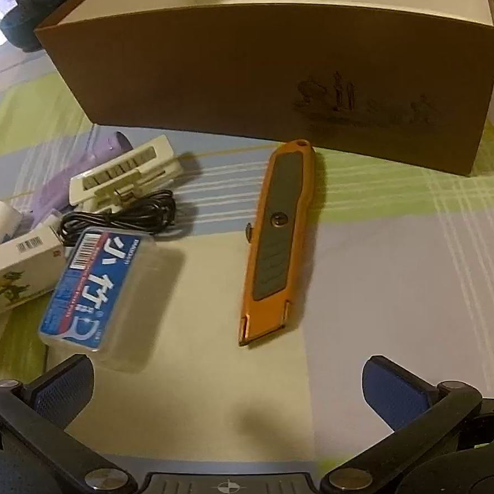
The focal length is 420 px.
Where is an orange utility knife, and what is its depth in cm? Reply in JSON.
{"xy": [277, 237], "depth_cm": 24.2}
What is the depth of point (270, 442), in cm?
20.2
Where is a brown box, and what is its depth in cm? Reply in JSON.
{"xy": [351, 31], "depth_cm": 19.5}
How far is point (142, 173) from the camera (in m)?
0.288
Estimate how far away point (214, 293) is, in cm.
25.5
